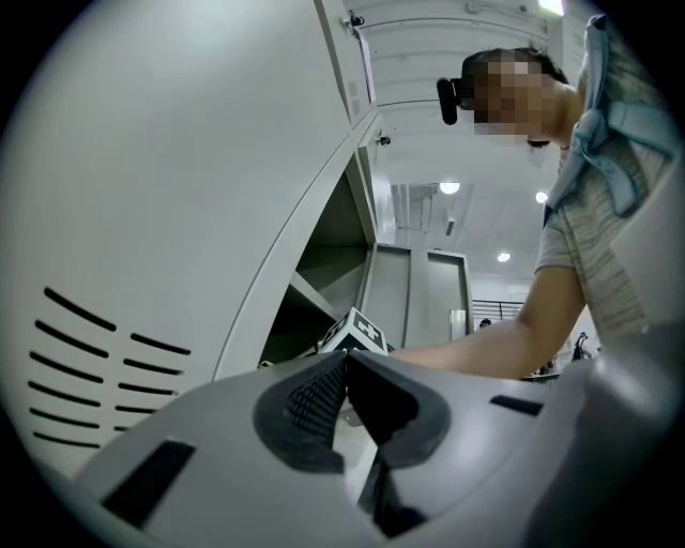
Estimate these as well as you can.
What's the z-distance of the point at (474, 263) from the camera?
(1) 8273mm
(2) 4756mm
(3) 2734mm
(2)
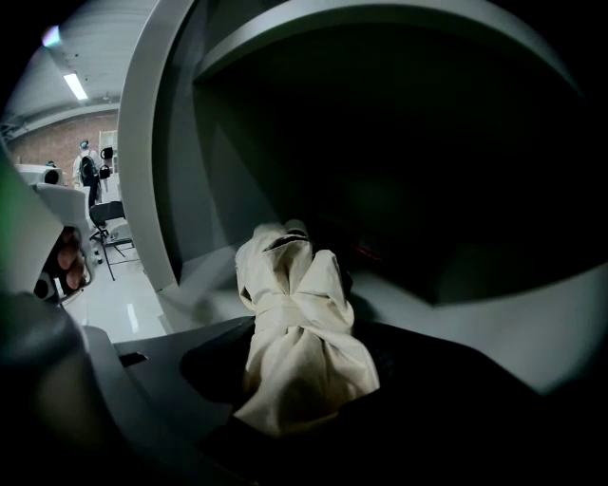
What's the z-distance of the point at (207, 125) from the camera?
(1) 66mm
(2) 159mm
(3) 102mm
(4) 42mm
(3)
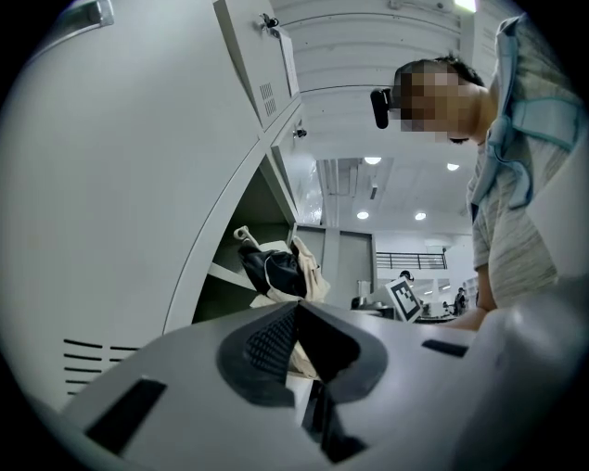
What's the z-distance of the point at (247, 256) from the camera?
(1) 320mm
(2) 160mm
(2)
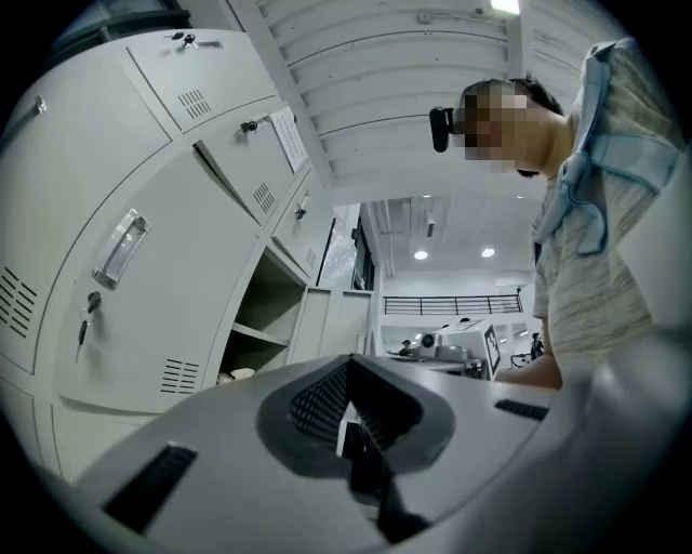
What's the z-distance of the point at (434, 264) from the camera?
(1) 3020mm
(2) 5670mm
(2)
